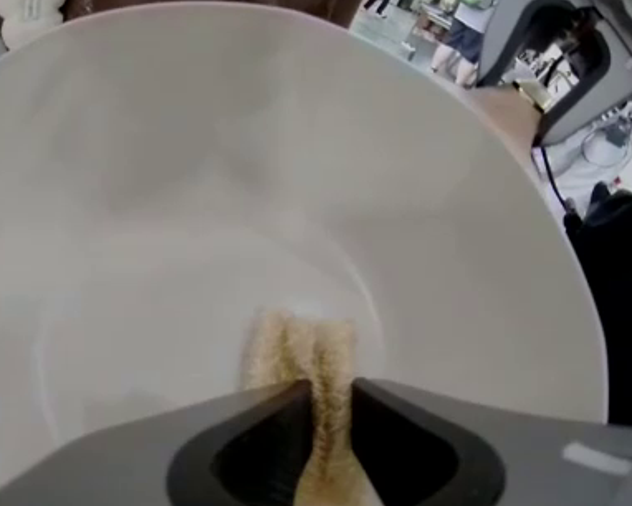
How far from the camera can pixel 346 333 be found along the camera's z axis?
4.37 inches

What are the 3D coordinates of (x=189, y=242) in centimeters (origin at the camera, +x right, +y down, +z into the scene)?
(-7.1, -0.6, 13.2)

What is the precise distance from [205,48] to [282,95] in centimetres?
4.9

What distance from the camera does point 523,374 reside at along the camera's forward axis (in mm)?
86

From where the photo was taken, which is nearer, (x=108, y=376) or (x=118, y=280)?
(x=108, y=376)

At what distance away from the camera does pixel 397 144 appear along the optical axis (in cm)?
13.0

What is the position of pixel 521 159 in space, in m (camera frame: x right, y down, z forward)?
(0.109, -0.051, 0.105)

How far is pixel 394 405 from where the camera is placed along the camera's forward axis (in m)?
0.072

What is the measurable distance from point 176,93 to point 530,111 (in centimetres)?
21.8

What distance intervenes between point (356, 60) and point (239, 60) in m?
0.064

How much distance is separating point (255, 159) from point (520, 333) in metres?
0.169

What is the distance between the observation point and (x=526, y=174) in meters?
0.099

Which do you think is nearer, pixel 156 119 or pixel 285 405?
pixel 285 405

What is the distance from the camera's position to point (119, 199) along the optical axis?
119 mm

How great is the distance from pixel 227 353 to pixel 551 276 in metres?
0.161

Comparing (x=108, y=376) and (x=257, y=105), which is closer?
(x=108, y=376)

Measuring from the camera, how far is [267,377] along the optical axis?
11.2cm

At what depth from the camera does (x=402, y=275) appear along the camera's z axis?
0.137 m

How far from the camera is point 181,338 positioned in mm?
112

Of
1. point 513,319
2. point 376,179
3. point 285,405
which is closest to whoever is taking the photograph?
point 285,405

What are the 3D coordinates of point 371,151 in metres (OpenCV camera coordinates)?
(0.032, -0.059, 0.136)

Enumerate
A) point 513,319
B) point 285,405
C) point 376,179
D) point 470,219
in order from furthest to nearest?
point 376,179 > point 470,219 > point 513,319 > point 285,405

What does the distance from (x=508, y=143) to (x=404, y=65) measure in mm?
70
